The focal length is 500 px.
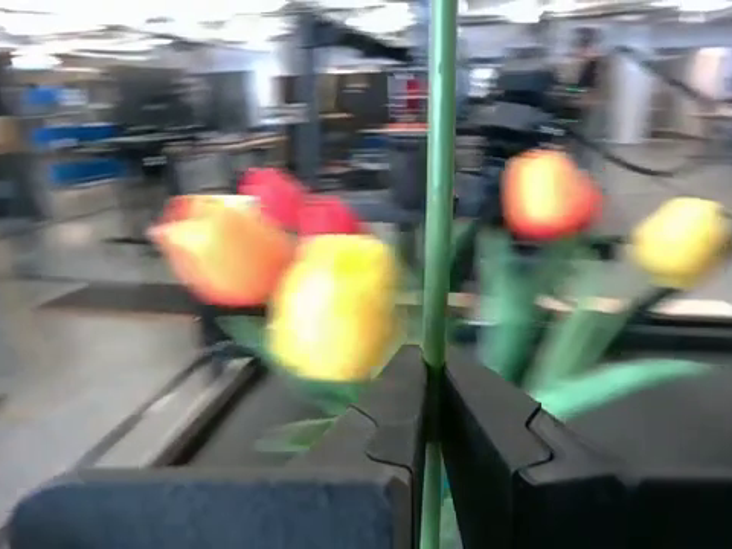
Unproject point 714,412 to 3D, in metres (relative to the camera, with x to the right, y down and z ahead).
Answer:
(0.398, 0.158, 0.541)

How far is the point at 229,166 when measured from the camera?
4.449m

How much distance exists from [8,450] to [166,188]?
2843 mm

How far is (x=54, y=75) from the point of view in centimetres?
388.8

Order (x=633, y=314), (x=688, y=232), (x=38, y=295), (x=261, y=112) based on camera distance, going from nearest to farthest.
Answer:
1. (x=688, y=232)
2. (x=633, y=314)
3. (x=38, y=295)
4. (x=261, y=112)

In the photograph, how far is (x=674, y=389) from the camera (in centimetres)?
59.1

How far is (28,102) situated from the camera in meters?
3.866

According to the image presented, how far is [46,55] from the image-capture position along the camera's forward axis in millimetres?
3940

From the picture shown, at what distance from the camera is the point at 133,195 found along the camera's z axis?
434.1 cm

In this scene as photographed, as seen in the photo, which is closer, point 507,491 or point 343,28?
point 507,491

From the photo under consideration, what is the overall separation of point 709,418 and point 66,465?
6.747 ft

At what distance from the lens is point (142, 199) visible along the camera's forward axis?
4.362 meters

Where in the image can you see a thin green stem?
[436, 183]

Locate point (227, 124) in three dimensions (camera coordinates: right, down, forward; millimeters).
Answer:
(-1188, -1298, 4327)

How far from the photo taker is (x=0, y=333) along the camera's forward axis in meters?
2.972

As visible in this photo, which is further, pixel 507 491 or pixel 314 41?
pixel 314 41

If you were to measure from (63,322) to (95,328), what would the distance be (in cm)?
29.1

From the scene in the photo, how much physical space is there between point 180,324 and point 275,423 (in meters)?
2.554
